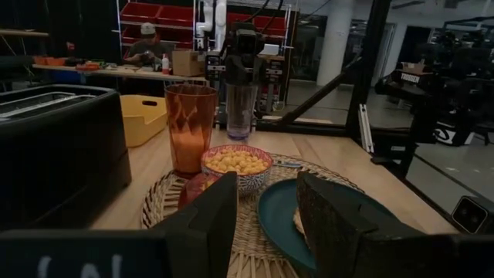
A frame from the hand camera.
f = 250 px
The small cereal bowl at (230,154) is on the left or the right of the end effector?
left

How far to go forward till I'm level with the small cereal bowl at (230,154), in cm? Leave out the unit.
31.1

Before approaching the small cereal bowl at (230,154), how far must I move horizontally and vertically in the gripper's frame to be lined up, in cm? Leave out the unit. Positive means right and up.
(-4.4, -11.8)

